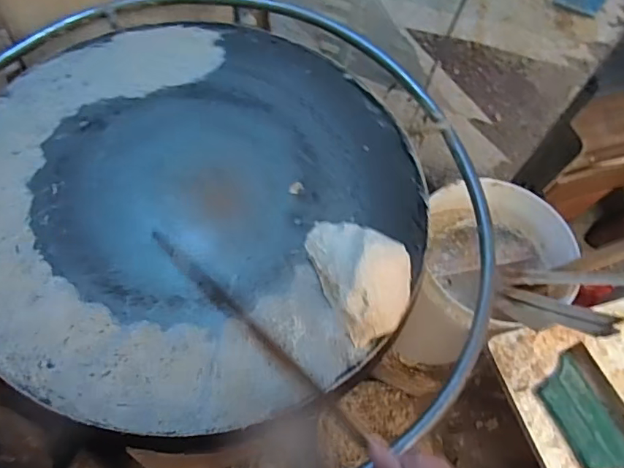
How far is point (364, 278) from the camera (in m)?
0.532
